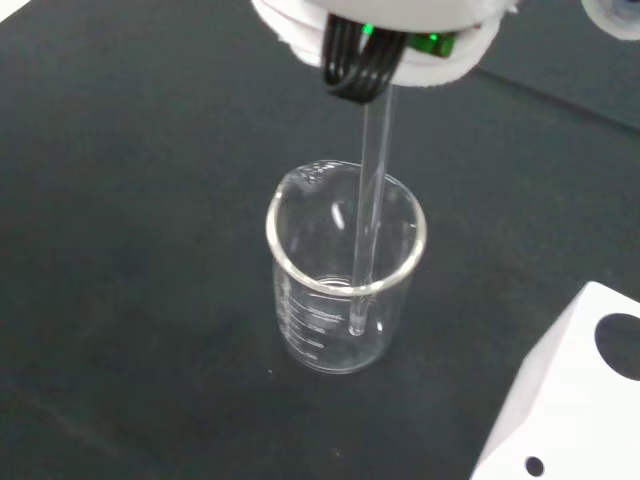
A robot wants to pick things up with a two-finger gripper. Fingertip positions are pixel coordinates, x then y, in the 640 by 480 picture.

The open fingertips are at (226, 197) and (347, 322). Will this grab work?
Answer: No

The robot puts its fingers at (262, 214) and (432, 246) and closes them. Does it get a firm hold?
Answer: Yes

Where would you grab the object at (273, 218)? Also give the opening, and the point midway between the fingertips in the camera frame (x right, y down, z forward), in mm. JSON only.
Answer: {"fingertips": [[246, 242], [436, 269]], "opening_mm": 90, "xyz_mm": [8, 7, 284]}

